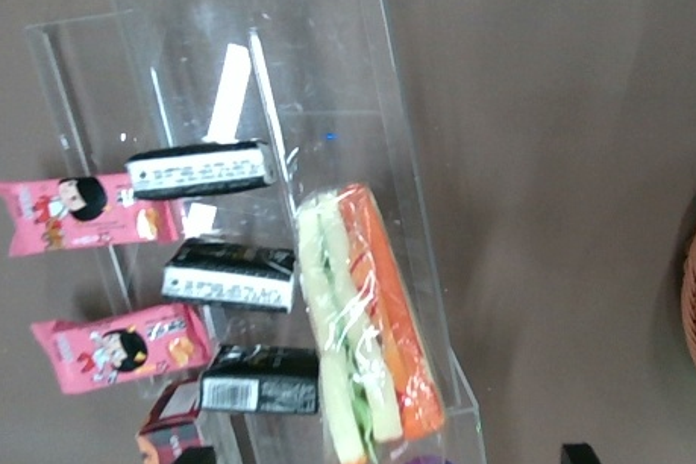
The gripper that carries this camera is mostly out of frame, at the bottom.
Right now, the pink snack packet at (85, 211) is 33.6 cm from the gripper tips.
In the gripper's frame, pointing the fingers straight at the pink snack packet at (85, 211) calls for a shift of 22.5 cm left and 4.8 cm up.
